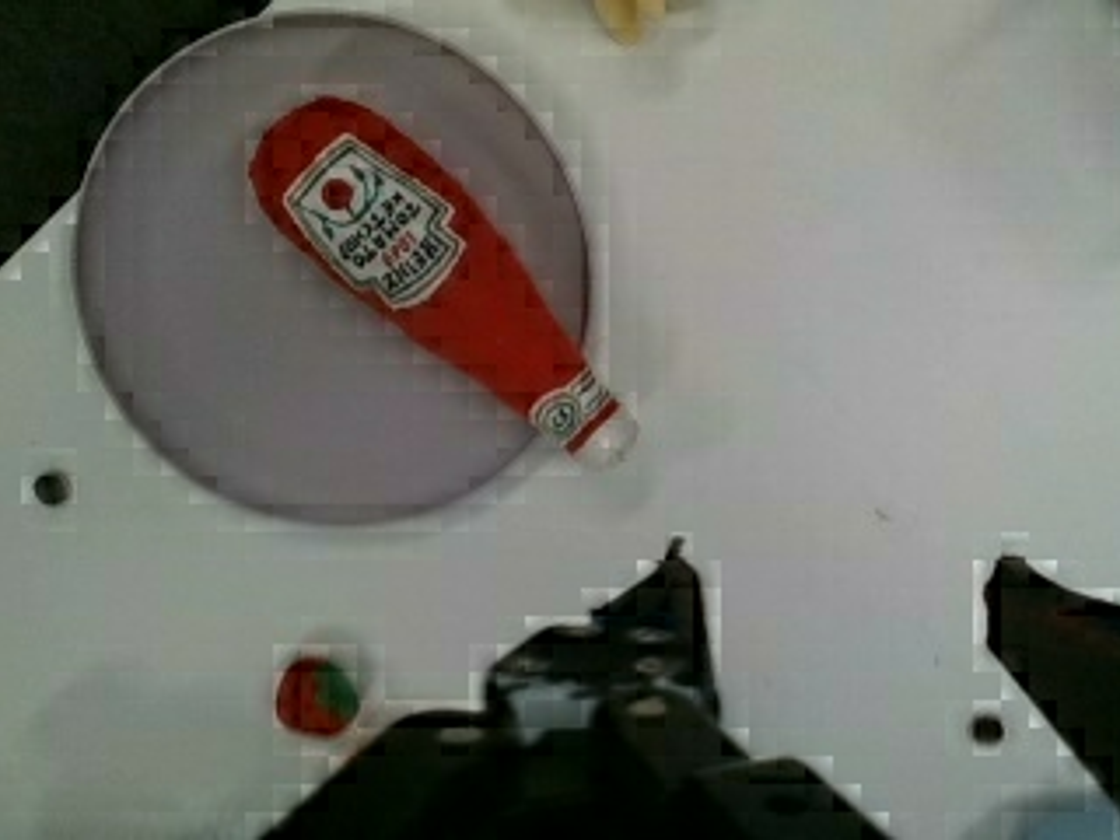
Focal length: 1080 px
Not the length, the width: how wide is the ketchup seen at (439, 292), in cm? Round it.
About 6 cm.

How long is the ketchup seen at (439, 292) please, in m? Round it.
About 0.21 m.

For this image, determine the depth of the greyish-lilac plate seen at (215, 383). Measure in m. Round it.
About 0.52 m.

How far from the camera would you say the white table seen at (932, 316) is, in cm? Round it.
About 52 cm.

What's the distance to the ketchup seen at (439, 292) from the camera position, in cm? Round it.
About 47 cm.

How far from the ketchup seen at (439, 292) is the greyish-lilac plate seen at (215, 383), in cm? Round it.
About 13 cm.

